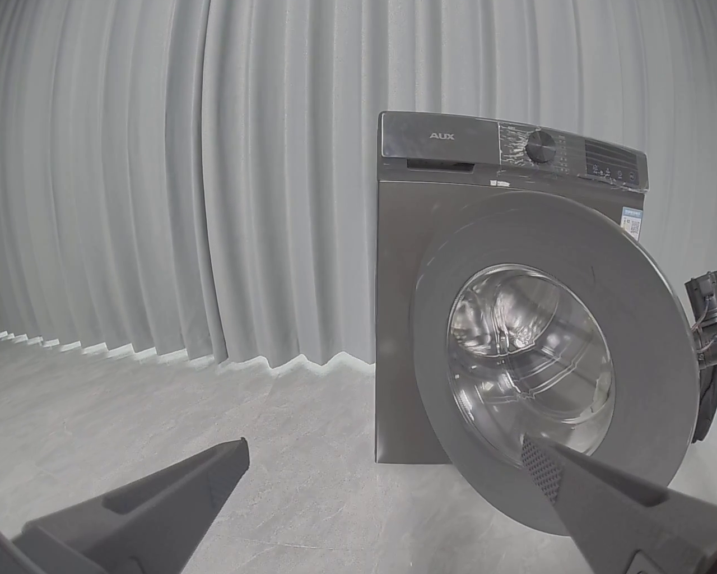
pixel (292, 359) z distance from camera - 1.24 m
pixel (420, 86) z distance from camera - 0.87 m
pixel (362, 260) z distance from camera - 1.07 m
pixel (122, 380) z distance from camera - 1.05 m
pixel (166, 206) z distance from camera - 1.00 m
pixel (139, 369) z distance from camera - 1.14 m
